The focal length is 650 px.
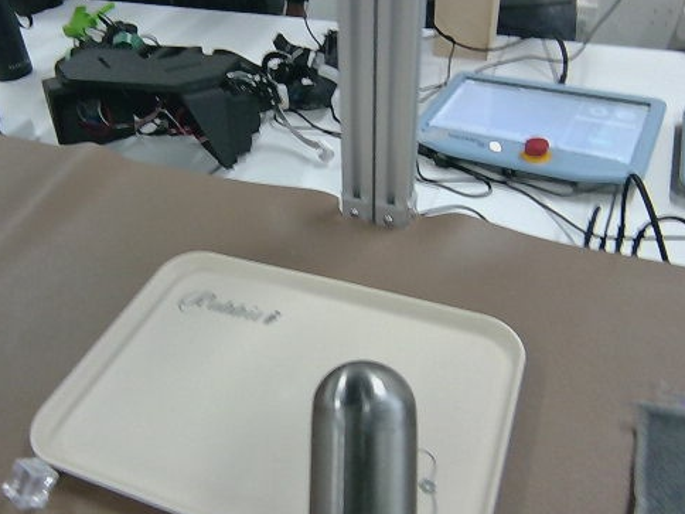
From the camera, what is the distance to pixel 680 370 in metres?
0.416

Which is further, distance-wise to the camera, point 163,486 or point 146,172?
point 146,172

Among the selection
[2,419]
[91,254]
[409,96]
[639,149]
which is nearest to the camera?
[2,419]

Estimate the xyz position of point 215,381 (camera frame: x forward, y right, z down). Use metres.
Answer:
(0.436, -0.085, 0.083)

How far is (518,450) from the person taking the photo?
395 mm

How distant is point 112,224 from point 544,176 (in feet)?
1.537

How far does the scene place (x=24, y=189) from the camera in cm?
58.1

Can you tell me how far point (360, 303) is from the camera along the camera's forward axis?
471 millimetres

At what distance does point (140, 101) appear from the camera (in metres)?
0.732

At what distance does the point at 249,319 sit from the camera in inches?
18.46

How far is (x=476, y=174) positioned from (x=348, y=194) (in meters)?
0.271

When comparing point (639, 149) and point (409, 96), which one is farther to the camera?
point (639, 149)

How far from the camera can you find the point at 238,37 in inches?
38.01

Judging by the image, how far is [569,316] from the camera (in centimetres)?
45.4

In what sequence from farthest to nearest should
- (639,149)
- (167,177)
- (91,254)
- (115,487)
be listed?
(639,149)
(167,177)
(91,254)
(115,487)

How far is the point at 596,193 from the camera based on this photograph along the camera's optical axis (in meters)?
0.730

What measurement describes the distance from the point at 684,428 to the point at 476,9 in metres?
0.675

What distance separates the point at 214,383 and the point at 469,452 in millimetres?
167

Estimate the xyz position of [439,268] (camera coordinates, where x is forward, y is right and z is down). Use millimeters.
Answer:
(489, 71, 8)

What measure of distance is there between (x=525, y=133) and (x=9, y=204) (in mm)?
574

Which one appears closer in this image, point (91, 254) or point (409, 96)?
point (409, 96)

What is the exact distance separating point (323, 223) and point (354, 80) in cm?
11.6

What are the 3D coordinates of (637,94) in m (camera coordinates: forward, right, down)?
(0.854, 0.378, -0.209)
